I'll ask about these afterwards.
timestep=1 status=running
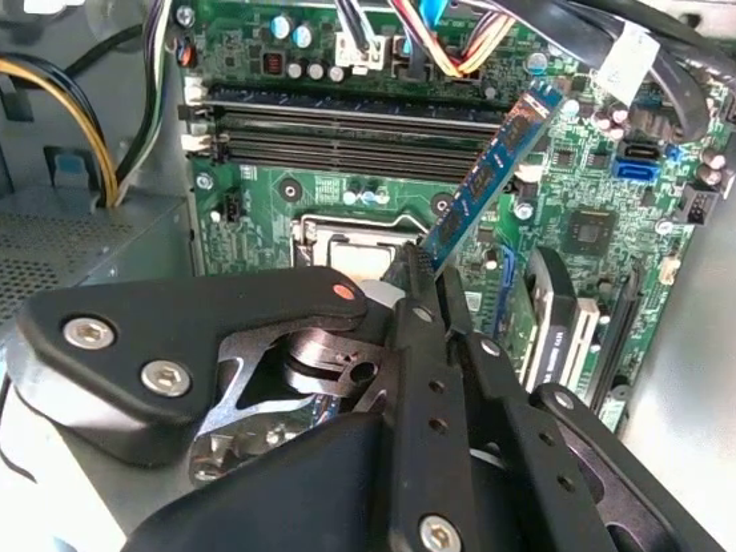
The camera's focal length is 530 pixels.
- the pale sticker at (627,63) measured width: 0.5 in
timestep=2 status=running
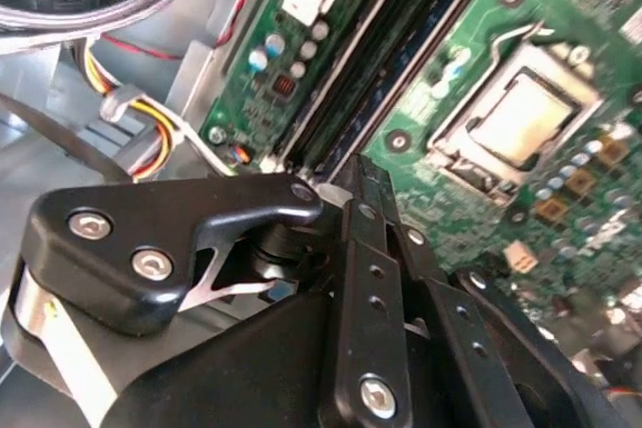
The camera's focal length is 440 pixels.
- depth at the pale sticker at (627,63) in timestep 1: 6.1 in
